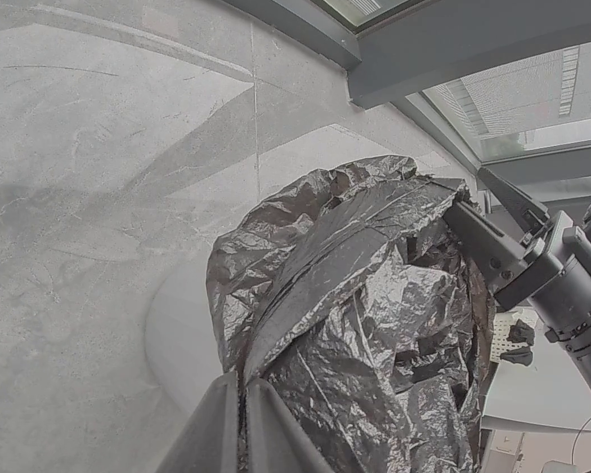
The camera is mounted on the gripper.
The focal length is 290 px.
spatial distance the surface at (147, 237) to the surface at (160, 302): 7 centimetres
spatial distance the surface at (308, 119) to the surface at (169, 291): 33 centimetres
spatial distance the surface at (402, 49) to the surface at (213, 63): 34 centimetres
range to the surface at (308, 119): 44 centimetres
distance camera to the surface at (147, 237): 27 centimetres
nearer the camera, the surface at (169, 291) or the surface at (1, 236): The surface at (1, 236)
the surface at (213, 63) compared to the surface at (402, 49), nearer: The surface at (213, 63)
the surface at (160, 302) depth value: 27 centimetres
